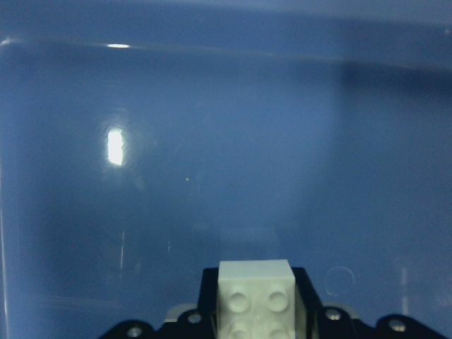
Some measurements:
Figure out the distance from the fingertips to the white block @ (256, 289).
25 millimeters in a straight line.
